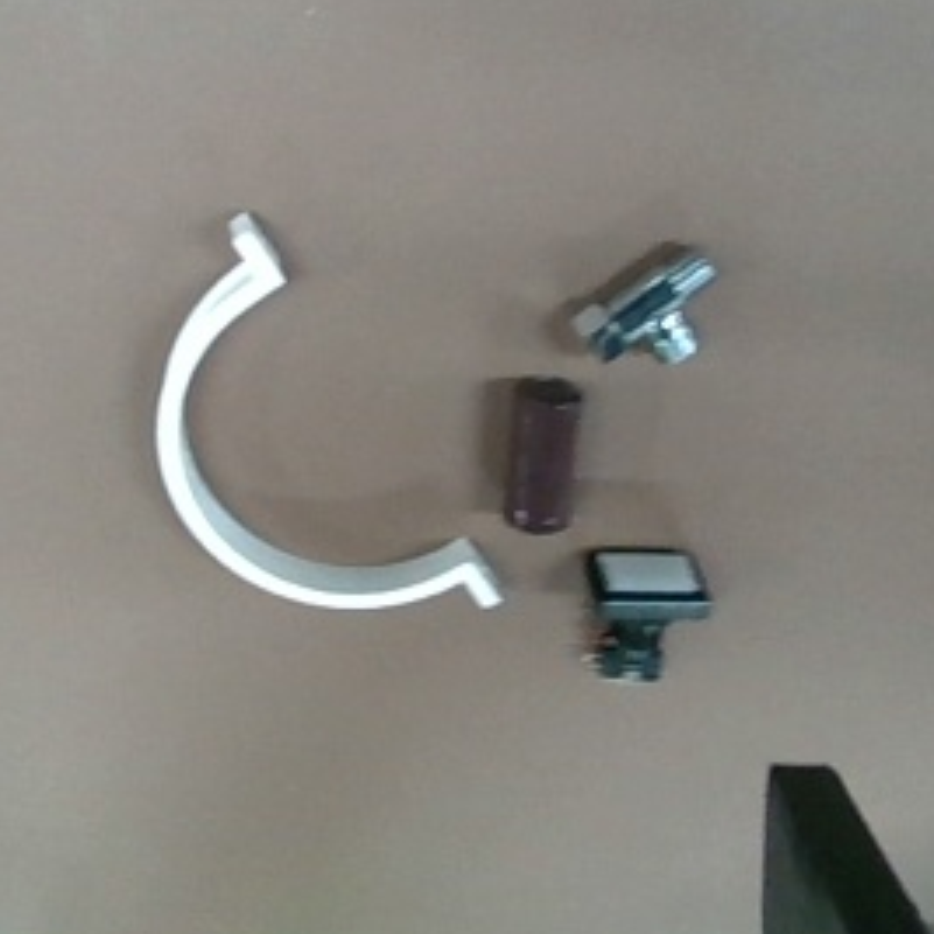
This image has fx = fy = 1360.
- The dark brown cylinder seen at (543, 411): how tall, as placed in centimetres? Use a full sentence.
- The dark brown cylinder seen at (543, 411) rises 2.6 cm from the table.
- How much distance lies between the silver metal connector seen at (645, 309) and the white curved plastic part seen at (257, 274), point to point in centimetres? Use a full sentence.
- The Euclidean distance from the silver metal connector seen at (645, 309) to the white curved plastic part seen at (257, 274) measures 15.6 cm.
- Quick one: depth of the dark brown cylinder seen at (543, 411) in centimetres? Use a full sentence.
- The scene depth at the dark brown cylinder seen at (543, 411) is 55.3 cm.
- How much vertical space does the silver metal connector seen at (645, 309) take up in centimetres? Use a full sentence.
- The silver metal connector seen at (645, 309) stands 1.8 cm high.
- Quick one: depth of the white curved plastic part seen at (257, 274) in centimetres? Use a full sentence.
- Relative to the camera, the white curved plastic part seen at (257, 274) sits at a depth of 52.7 cm.
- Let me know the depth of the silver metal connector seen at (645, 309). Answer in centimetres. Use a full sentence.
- The estimated depth of the silver metal connector seen at (645, 309) from the camera is 55.1 cm.
